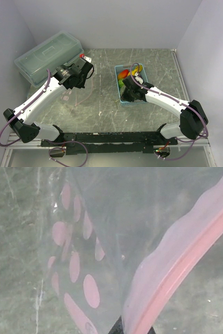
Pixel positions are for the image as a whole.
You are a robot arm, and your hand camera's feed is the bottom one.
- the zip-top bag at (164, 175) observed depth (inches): 14
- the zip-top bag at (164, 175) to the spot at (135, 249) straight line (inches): 3
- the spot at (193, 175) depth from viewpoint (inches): 14
